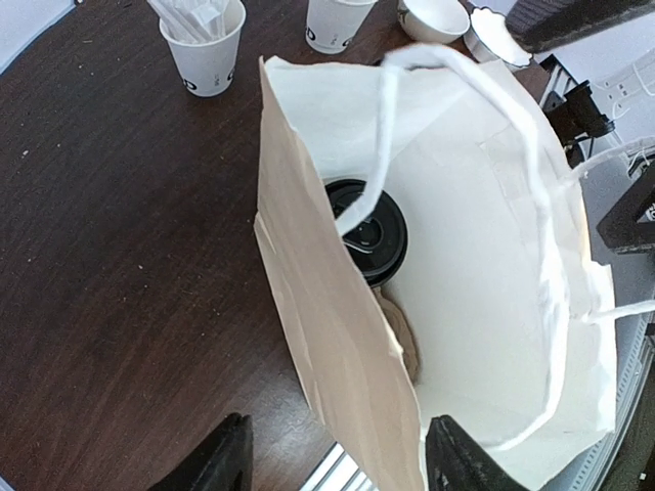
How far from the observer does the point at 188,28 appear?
0.229m

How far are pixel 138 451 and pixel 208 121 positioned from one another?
387 millimetres

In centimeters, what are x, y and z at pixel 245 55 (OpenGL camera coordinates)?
(-12.1, 26.4, -39.1)

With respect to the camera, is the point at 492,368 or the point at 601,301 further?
the point at 492,368

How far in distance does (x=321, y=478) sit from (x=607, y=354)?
12.81 inches

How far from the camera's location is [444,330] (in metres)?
0.279

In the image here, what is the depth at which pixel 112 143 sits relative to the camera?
0.334 metres

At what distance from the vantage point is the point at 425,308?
11.81 inches

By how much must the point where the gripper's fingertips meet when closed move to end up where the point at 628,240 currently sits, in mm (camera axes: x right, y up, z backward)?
(113, 59, -8)

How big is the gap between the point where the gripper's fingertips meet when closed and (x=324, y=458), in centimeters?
30.6

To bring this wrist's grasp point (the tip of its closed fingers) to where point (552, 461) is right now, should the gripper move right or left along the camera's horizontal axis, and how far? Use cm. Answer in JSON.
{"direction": "right", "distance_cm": 10.8}

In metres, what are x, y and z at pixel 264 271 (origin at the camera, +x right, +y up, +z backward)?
(-0.076, -0.017, -0.359)

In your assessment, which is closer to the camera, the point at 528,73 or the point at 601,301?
the point at 601,301

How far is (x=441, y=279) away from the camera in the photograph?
0.269 metres

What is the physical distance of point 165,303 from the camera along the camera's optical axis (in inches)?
12.93

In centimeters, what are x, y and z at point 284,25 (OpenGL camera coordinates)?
(-7.5, 33.0, -41.3)

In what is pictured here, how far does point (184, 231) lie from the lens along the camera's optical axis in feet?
1.129

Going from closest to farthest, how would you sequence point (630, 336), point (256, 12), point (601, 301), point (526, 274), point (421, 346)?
point (601, 301) < point (526, 274) < point (421, 346) < point (256, 12) < point (630, 336)

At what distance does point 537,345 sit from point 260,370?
0.268 m

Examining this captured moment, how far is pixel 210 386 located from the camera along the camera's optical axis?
32.7 cm

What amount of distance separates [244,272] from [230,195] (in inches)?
3.38

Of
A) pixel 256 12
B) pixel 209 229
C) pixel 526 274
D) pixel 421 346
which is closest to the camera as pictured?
pixel 526 274

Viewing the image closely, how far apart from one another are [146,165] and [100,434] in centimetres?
31.0

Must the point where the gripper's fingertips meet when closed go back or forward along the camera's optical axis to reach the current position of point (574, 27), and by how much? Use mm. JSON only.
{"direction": "back", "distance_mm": 45}

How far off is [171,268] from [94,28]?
39.2cm

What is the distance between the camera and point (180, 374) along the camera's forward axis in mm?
321

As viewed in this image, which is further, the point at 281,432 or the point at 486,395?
the point at 281,432
